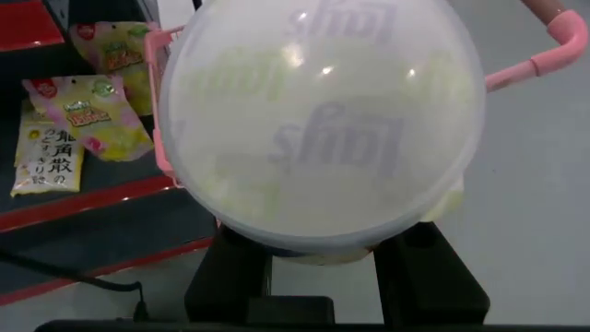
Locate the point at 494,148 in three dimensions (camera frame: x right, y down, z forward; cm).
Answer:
(87.6, -8.7, 132.4)

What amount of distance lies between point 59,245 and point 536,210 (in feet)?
5.783

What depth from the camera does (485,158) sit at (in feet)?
4.274

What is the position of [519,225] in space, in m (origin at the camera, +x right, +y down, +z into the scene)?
(0.888, 0.228, 1.195)

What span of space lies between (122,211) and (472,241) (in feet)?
4.202

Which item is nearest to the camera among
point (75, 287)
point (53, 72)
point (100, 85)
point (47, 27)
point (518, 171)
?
point (47, 27)

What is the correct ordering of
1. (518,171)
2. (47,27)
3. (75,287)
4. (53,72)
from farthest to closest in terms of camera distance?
1. (518,171)
2. (75,287)
3. (53,72)
4. (47,27)

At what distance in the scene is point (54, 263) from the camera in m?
0.974

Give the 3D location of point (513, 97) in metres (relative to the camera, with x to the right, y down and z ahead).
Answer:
(1.045, -0.337, 1.438)

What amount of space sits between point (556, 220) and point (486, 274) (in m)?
0.397

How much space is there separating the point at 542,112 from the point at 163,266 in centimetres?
177.4

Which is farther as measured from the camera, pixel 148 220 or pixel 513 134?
pixel 513 134

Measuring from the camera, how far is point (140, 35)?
0.632 meters

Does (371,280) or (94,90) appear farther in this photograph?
(371,280)

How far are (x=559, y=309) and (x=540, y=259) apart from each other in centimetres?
17.0

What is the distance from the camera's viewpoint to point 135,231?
3.328 ft

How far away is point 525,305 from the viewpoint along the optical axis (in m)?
1.087

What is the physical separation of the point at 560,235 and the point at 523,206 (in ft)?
0.542

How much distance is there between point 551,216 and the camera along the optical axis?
1.217m

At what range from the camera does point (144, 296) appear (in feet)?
3.458

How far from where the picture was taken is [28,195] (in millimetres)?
646

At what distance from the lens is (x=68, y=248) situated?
986mm

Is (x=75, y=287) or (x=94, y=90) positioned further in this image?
(x=75, y=287)
